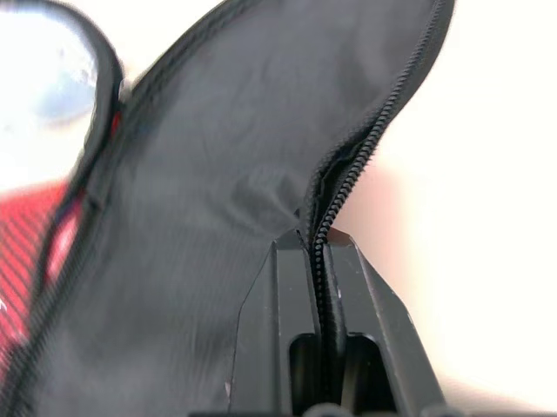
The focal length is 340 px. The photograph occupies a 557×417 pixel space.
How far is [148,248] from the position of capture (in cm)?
13.4

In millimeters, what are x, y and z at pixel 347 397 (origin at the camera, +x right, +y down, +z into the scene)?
(14, 35, 63)

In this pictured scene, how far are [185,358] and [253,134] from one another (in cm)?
9.0

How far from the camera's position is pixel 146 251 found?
5.26 inches

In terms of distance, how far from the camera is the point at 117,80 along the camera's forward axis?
180 millimetres

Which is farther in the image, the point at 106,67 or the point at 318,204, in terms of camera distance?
the point at 106,67

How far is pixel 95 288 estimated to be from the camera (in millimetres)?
133

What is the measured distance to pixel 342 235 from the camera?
0.08 m

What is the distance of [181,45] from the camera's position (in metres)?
0.18

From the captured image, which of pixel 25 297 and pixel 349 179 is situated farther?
pixel 25 297

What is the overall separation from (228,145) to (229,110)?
0.02m

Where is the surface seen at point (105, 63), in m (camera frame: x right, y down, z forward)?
(-0.086, -0.075, 0.179)

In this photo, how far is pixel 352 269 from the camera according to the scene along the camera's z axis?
69 mm

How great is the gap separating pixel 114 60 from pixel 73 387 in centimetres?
15.6

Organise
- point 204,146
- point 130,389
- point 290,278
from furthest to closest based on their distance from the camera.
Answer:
point 204,146
point 130,389
point 290,278

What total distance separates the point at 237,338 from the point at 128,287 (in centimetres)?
8.4

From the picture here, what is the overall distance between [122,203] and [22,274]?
50 millimetres

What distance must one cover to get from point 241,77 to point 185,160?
0.05 m

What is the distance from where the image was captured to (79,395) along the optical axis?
11.7cm

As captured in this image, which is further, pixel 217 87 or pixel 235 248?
pixel 217 87

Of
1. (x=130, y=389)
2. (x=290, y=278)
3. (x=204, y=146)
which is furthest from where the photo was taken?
(x=204, y=146)

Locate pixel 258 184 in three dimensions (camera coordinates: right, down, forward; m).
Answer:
(-0.005, -0.008, 0.131)

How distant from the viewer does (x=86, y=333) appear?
0.13m
